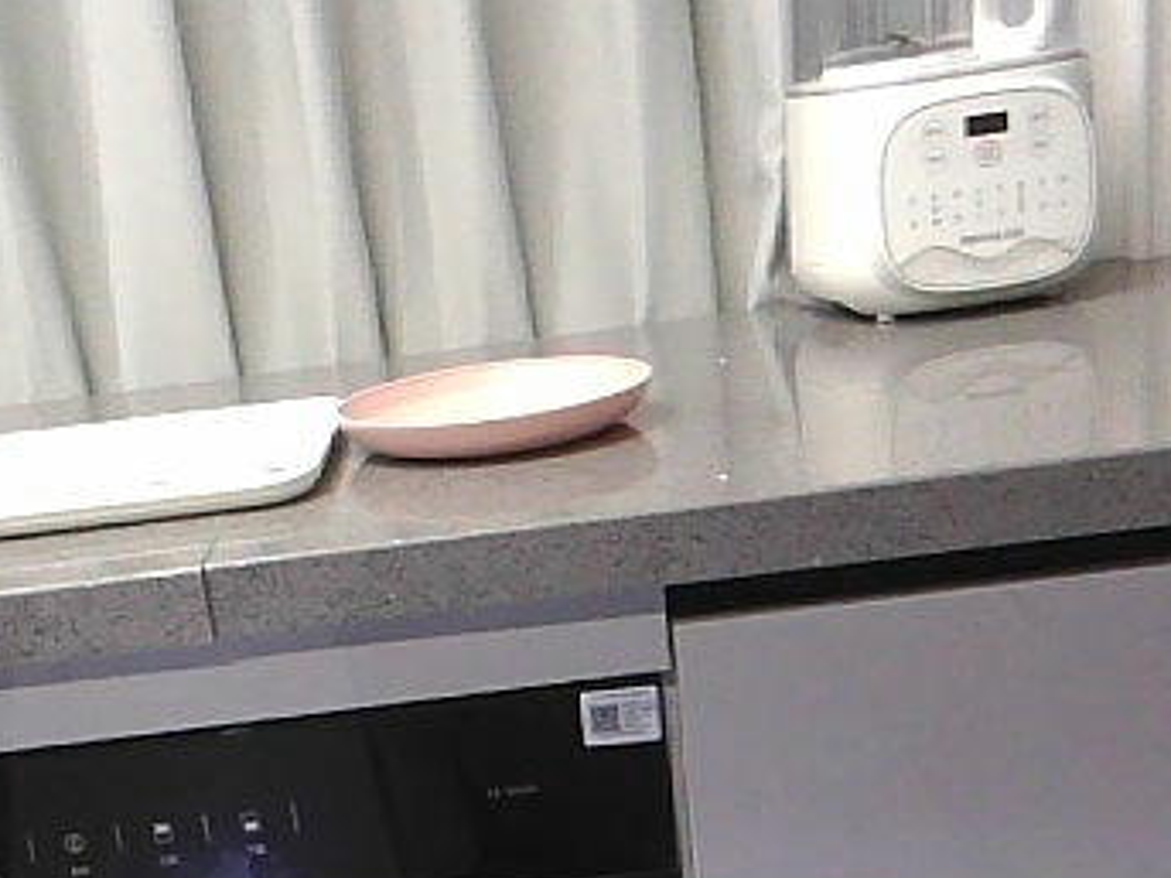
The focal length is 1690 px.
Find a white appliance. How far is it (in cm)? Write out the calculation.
Pixel: (940, 131)
Edges: (790, 100), (1087, 100)
Size in the image = 1087 − 790 = 297 px
Physical size ≈ 19.7 cm
Depth = focal length × physical size / size in the image = 1690 × 19.7 / 297 = 112.1 cm
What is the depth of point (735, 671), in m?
0.83
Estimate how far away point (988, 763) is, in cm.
85.0
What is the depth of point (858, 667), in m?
0.83
